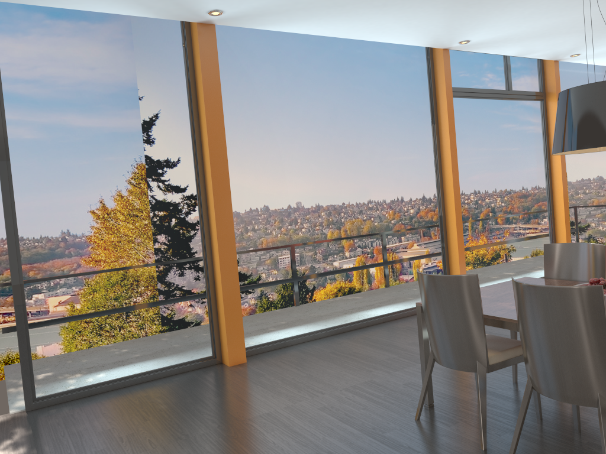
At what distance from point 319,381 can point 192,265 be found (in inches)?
62.6

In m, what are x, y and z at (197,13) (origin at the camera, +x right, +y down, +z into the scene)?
(-0.91, -1.80, 4.51)

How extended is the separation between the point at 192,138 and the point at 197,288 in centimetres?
140

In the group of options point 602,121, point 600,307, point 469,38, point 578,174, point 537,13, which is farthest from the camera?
point 578,174

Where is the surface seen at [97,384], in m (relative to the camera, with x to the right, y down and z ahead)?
(-1.73, 1.37, 4.42)

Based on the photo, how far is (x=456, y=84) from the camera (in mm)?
6707

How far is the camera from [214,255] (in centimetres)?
489

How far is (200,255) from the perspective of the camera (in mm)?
4915

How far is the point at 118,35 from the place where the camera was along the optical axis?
4.55 metres

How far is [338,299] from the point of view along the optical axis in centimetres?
571

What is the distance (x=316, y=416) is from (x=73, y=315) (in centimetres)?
221

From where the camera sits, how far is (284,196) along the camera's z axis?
539 centimetres

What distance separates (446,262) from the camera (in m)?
6.53

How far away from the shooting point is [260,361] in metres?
4.92

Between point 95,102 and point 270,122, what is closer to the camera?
point 95,102

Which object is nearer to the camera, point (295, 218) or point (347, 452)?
point (347, 452)

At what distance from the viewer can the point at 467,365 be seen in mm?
3046

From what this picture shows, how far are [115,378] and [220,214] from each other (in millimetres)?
1674

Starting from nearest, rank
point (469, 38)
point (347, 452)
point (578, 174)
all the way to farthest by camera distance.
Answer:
point (347, 452) < point (469, 38) < point (578, 174)

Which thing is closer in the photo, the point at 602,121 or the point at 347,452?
the point at 602,121

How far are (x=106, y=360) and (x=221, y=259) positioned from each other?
1.29 m

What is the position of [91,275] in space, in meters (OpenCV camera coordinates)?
(-1.78, 0.45, 4.41)

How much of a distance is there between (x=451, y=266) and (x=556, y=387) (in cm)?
405
